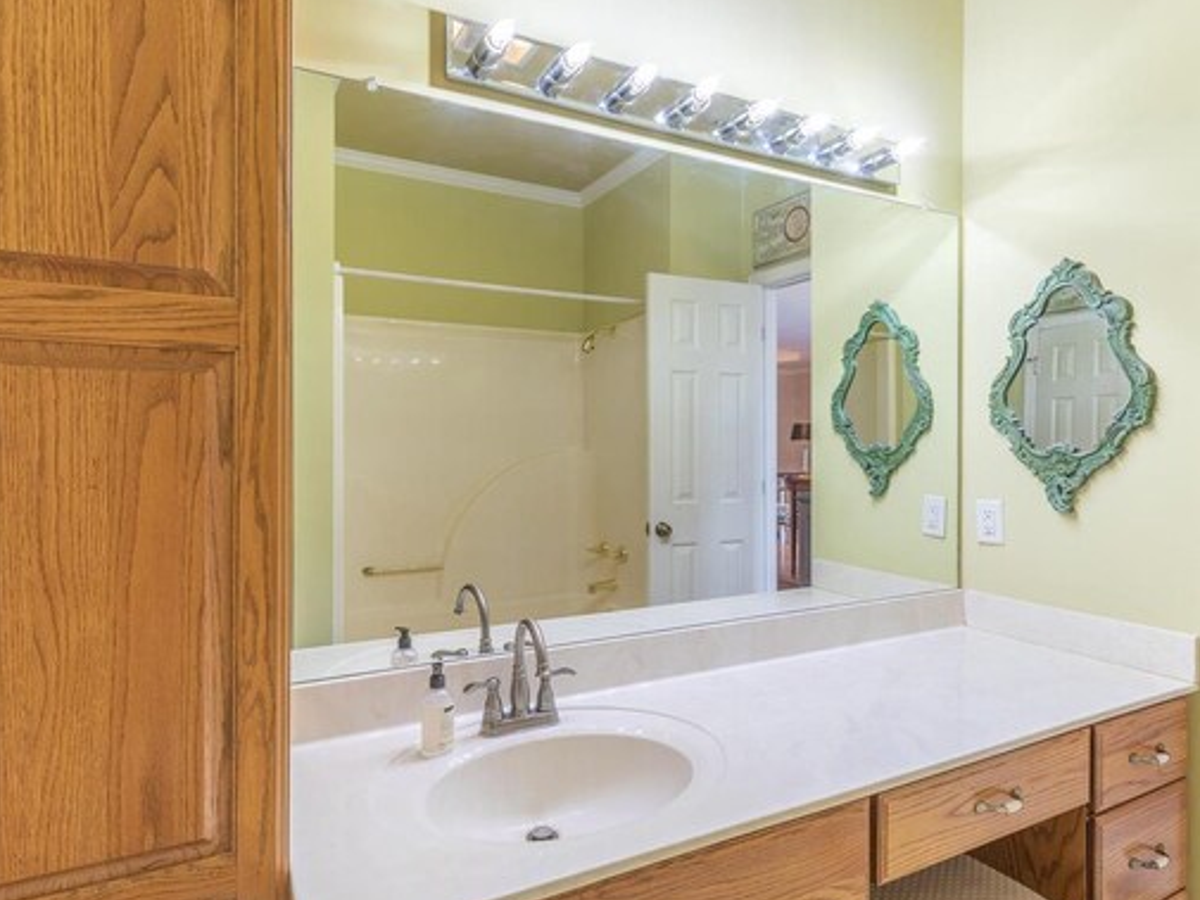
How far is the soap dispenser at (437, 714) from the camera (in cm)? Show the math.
Opposite edges: (439, 659), (436, 756)
Real size: about 15.7 cm
Size in pixels = sqrt((439 - 436)^2 + (756 - 659)^2) = 97 px
Focal length: about 750 px
Distance from the camera = focal length * real size / size in pixels = 750 * 15.7 / 97 = 121.4 cm
